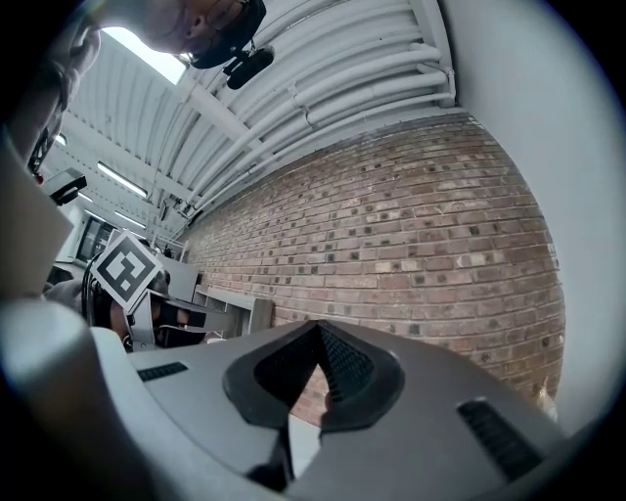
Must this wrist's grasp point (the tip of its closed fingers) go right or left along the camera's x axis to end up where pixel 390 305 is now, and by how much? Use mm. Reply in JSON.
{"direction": "right", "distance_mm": 283}

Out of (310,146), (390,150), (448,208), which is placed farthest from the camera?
(310,146)

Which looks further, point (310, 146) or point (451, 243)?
point (310, 146)

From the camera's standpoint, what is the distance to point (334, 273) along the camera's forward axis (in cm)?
66.8

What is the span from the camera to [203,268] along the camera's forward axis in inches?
59.19

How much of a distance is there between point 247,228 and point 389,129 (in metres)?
1.362

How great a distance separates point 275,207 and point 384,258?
88.0cm

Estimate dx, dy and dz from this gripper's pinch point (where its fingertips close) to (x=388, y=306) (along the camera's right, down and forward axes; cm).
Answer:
(27.6, 16.9, 39.6)

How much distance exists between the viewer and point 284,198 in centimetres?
109.8

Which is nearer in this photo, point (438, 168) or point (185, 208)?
point (438, 168)

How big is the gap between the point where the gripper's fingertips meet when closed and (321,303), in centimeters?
57.4

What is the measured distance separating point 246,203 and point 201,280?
3.379 ft

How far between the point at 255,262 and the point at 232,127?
4.146 feet

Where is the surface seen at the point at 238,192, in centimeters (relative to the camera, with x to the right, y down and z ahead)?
(-103.0, -72.5, 174.2)

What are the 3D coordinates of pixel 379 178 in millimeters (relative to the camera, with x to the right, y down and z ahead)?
(336, -375, 727)

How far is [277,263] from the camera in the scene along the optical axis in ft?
2.876

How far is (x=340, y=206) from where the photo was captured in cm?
78.8

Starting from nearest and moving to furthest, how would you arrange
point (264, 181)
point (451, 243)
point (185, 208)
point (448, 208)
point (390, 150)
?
1. point (451, 243)
2. point (448, 208)
3. point (390, 150)
4. point (264, 181)
5. point (185, 208)

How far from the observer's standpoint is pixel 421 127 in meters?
0.697

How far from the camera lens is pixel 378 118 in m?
0.841

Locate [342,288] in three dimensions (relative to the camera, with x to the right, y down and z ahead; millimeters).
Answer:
(112, 175, 621)

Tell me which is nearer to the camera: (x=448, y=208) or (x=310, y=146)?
(x=448, y=208)

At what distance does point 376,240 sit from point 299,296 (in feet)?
1.476

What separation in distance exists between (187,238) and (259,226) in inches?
110.73

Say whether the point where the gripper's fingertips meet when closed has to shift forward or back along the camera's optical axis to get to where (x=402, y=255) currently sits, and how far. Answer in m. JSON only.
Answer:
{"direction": "forward", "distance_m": 0.435}

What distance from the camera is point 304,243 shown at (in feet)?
2.703

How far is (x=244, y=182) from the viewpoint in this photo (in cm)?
157.0
